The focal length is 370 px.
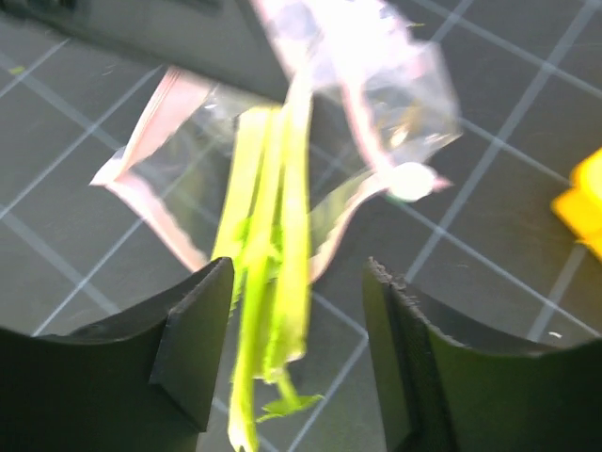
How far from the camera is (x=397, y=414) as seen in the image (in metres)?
0.09

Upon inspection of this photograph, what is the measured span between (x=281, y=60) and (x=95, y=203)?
266 millimetres

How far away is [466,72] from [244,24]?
31.6cm

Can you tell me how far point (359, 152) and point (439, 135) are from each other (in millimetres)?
78

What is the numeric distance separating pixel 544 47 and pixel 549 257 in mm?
223

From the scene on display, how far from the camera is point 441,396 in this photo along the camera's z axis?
0.07 meters

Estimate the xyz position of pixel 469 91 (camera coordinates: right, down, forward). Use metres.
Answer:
(0.163, -0.130, 0.357)

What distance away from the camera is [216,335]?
0.12 metres

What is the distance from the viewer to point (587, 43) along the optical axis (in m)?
0.37

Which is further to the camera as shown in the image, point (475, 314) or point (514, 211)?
point (514, 211)

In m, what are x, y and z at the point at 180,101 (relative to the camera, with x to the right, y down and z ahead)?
(-0.045, -0.046, 0.136)

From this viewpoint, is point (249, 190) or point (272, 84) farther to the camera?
point (249, 190)

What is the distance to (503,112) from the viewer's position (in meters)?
0.35

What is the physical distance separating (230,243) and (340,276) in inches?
4.48

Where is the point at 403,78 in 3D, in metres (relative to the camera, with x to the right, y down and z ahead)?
(0.099, -0.145, 0.362)

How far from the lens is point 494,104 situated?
1.155 feet

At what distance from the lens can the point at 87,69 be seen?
0.37 meters

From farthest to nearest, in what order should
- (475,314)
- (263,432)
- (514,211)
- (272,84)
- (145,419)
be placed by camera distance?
(514,211) → (475,314) → (263,432) → (272,84) → (145,419)

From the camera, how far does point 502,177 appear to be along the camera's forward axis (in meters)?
0.33

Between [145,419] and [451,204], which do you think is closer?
[145,419]

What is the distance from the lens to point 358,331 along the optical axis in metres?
0.29

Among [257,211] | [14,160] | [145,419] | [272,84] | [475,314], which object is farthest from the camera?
[14,160]

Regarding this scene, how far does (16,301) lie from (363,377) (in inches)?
11.26
